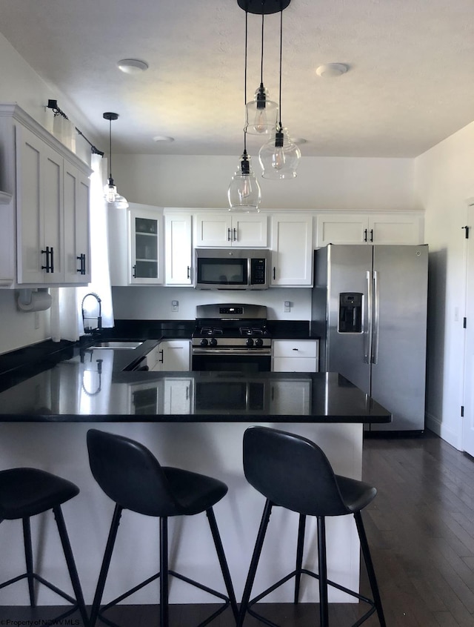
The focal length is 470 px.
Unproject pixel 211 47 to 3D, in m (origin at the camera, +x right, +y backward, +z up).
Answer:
(-0.15, -2.72, 1.53)

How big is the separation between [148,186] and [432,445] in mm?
3808

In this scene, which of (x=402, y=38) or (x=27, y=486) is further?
(x=402, y=38)

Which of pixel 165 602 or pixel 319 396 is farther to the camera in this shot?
pixel 319 396

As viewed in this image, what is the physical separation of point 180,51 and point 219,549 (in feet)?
8.65

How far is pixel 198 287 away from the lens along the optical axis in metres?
4.79

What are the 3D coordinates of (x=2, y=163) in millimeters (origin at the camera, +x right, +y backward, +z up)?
(-1063, -2150, 680)

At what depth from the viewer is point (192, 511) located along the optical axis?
167cm

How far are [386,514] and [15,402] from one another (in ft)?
7.39

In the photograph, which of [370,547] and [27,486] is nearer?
[27,486]

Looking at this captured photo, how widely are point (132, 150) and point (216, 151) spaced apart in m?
0.88

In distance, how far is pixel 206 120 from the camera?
3.94m

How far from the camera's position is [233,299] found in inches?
205

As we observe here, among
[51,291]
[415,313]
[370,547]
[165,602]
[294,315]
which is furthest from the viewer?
[294,315]

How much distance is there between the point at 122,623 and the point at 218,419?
100 centimetres

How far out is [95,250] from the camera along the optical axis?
14.2 feet

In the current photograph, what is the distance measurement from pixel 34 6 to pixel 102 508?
241 cm

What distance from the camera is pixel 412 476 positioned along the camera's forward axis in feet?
11.5

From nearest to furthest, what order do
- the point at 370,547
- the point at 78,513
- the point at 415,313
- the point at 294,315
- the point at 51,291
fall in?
1. the point at 78,513
2. the point at 370,547
3. the point at 51,291
4. the point at 415,313
5. the point at 294,315

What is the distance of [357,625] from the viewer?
5.81 feet

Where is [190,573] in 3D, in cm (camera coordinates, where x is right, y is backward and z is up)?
(-21, -210, -115)

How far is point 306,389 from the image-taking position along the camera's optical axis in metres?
2.23

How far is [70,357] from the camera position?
3236mm
